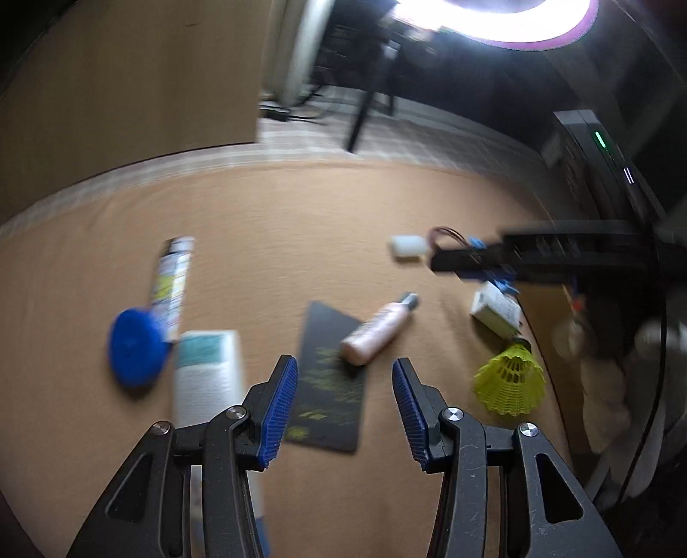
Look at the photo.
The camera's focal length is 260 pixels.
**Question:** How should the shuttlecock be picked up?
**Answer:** Gently, without crushing its skirt

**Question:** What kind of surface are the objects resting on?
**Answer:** A plain brown, cardboard-like surface

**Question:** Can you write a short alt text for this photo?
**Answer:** A gripper's open jaws face an assortment of small items, with another black device at the right.

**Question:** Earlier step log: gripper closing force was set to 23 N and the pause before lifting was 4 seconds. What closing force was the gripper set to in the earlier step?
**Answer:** 23 N

